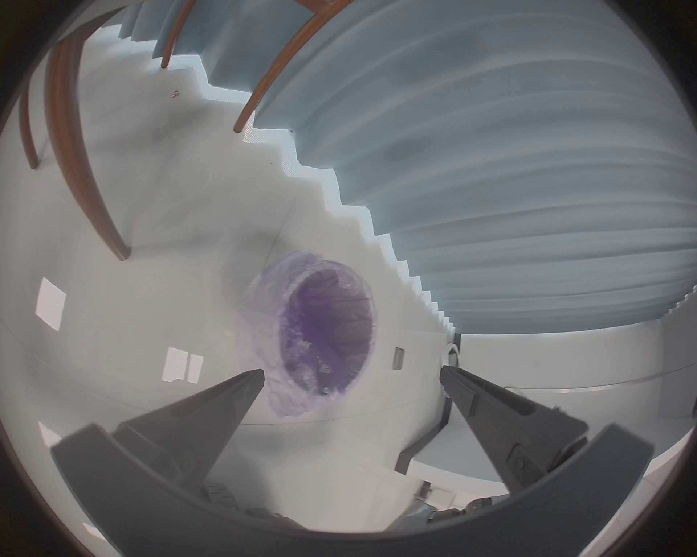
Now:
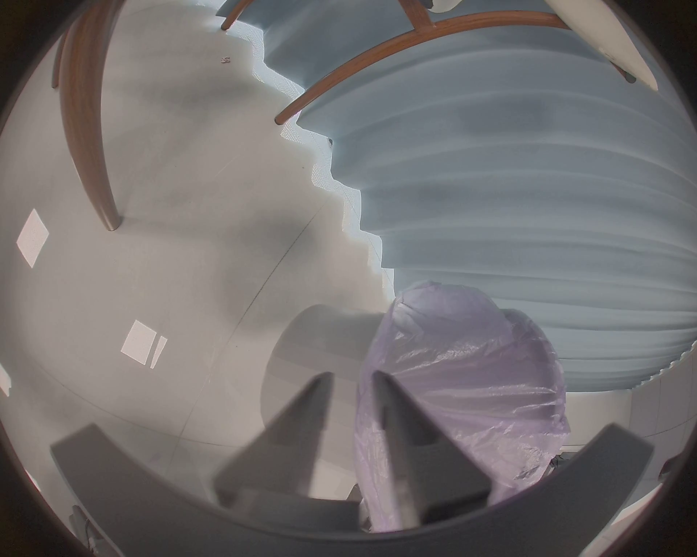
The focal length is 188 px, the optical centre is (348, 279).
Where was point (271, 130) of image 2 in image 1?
[233, 139]
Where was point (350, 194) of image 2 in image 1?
[324, 175]
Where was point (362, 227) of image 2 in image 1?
[344, 202]
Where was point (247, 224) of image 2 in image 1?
[234, 226]
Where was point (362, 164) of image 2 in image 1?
[324, 144]
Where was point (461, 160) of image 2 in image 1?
[412, 111]
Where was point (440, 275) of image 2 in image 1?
[433, 229]
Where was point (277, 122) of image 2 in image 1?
[236, 131]
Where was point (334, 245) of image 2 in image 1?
[321, 225]
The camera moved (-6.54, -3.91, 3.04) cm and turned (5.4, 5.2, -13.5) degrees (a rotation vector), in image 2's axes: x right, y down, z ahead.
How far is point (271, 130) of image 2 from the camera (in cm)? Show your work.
Same point in image 1: (233, 139)
Lens distortion: too large to triangulate
Depth ~ 36.7 cm
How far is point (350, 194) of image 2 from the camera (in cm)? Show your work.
Same point in image 1: (324, 175)
Lens distortion: too large to triangulate
Depth ~ 62.0 cm
